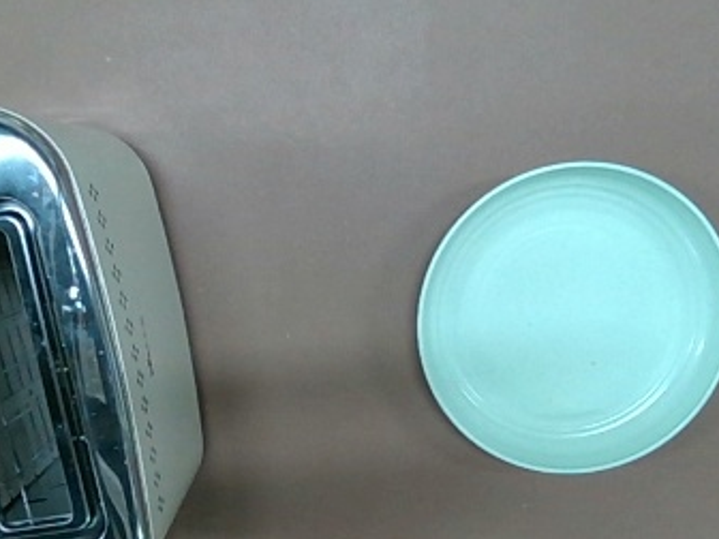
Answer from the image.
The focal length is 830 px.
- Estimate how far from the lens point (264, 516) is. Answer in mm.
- ~558 millimetres
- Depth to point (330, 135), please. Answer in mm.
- ~533 millimetres
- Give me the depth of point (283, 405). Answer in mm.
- ~550 millimetres
